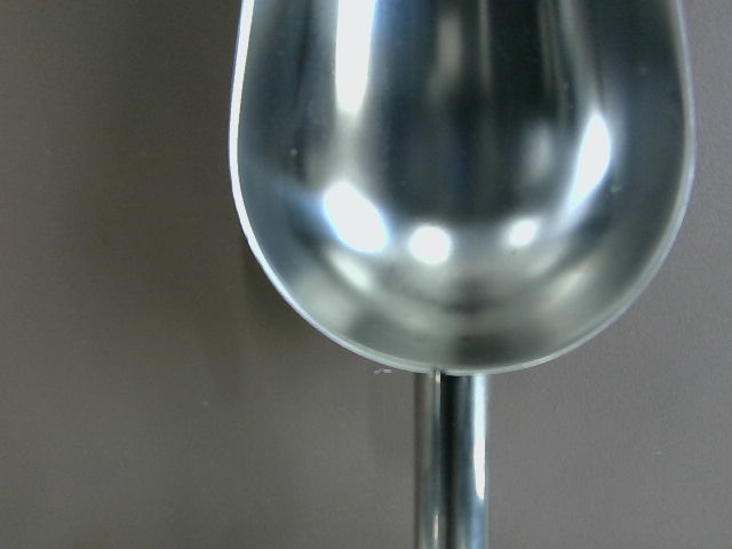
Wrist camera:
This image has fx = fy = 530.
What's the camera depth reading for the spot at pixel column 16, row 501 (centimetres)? Looks like 18.6 cm.
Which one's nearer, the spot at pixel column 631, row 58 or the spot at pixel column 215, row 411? That would be the spot at pixel column 631, row 58.
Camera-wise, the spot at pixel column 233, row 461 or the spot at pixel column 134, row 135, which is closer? The spot at pixel column 134, row 135 sits closer.
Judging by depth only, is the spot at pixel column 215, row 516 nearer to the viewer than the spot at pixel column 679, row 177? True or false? False.
